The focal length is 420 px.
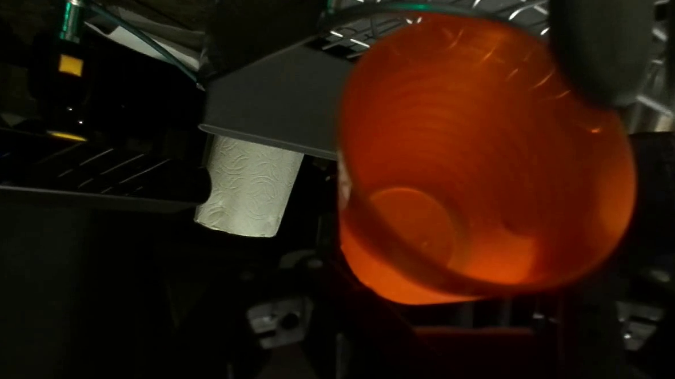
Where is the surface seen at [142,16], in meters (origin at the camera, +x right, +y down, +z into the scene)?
(-0.282, -0.251, 0.609)

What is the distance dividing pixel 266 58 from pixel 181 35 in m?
0.537

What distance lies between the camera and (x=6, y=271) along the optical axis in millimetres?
1091

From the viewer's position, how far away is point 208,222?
56.3cm

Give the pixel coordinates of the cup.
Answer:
[478,129]

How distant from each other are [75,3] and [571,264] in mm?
242

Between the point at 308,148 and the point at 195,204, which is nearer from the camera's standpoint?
the point at 195,204

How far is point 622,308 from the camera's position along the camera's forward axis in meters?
0.103

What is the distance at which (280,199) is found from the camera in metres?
0.593

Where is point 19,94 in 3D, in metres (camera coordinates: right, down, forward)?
(-0.825, -0.247, 1.092)

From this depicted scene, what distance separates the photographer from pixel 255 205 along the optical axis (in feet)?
1.862

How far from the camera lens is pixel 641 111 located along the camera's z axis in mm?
267

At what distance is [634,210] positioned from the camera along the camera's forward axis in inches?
11.93

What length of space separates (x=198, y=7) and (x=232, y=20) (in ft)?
0.852

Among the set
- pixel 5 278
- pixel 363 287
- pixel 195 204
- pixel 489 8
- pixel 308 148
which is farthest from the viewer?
pixel 5 278

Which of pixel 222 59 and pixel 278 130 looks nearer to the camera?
pixel 222 59

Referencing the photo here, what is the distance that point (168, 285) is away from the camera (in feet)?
3.026

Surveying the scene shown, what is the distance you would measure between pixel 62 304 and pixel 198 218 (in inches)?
33.32
